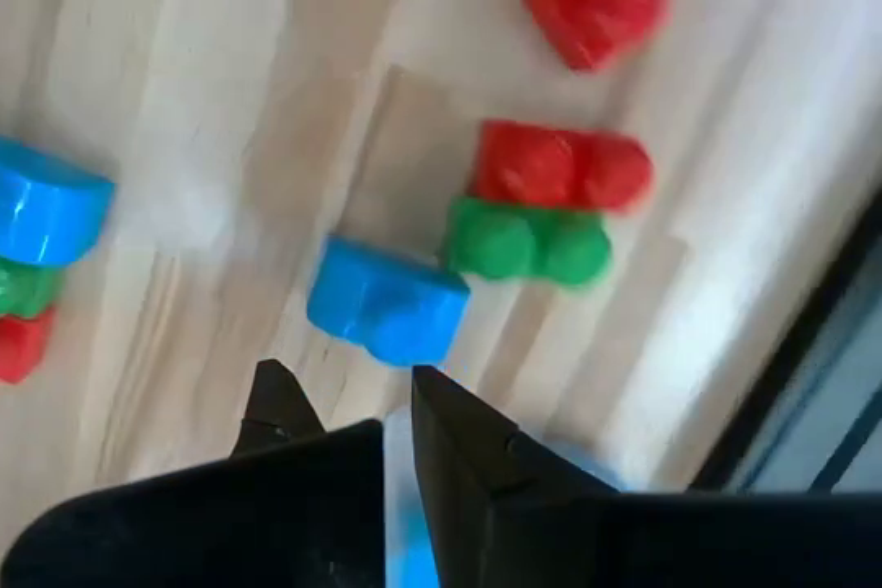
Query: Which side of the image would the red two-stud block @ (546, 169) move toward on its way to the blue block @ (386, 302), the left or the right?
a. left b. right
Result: a. left
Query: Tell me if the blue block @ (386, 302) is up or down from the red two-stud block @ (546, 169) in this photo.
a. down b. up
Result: a. down
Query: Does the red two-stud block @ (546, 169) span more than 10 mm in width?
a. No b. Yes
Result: b. Yes
